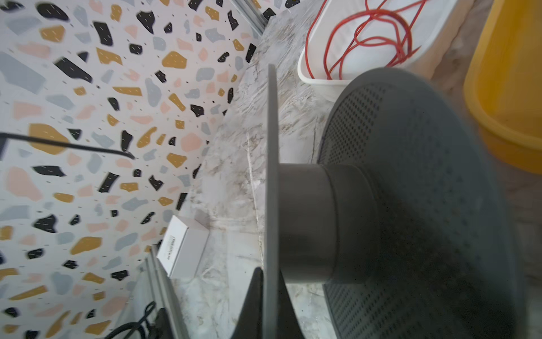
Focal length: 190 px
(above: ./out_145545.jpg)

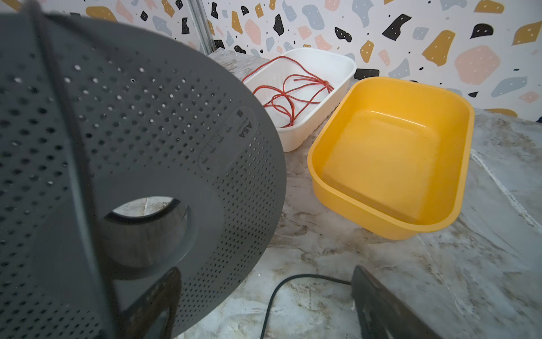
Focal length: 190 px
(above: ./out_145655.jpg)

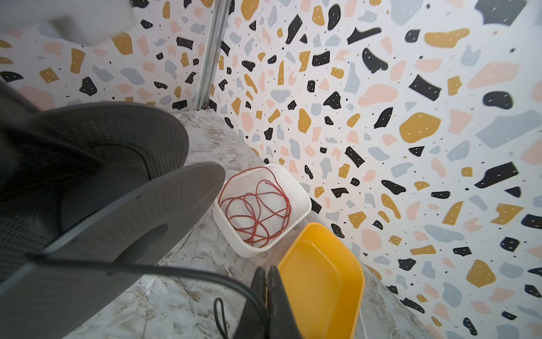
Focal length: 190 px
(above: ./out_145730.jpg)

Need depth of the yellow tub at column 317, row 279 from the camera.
about 435 millimeters

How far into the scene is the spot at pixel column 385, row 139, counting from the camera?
about 430 millimeters

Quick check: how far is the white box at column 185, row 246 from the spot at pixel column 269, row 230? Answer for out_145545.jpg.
about 361 millimeters

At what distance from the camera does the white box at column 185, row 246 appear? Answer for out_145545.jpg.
about 366 millimeters

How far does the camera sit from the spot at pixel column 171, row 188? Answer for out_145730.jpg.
about 129 millimeters

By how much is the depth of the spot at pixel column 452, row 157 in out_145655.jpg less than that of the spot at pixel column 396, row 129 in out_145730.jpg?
169 millimeters

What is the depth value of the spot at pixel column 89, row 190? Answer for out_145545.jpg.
about 471 millimeters

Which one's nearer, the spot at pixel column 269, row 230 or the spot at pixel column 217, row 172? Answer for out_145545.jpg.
the spot at pixel column 269, row 230

